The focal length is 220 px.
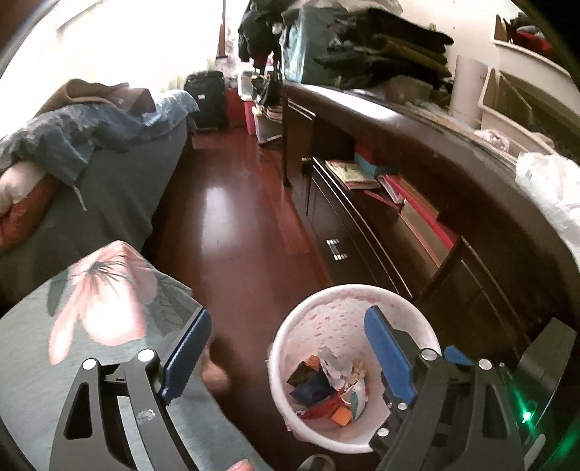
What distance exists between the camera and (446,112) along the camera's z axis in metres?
0.352

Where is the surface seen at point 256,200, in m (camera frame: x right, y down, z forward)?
(-0.171, -0.279, 1.248)

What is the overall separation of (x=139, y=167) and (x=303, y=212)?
753mm

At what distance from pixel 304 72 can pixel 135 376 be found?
862 millimetres

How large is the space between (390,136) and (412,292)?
284mm

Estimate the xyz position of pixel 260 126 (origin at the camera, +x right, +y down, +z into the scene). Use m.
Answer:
(-0.226, -1.036, 1.673)

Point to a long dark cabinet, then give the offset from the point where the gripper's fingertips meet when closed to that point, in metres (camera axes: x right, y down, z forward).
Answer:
(416,203), offset (0.262, -0.127, 0.256)

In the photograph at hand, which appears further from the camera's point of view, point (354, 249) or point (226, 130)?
point (226, 130)

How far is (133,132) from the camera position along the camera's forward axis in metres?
0.556

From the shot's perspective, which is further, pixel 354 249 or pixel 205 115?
pixel 205 115

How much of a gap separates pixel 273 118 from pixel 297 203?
79.8cm

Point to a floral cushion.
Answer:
(90, 319)

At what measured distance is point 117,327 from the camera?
15.2cm

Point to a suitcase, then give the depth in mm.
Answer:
(206, 98), 1878 mm

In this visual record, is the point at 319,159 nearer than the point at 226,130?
Yes

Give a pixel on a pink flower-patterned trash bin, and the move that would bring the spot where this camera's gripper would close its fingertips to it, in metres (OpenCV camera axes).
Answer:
(290,337), offset (0.005, 0.075, 0.131)

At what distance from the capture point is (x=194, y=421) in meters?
0.118

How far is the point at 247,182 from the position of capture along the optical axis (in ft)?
4.565

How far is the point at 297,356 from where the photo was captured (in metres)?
0.373

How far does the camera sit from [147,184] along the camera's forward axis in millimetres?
774

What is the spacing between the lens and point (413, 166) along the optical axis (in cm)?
29.1
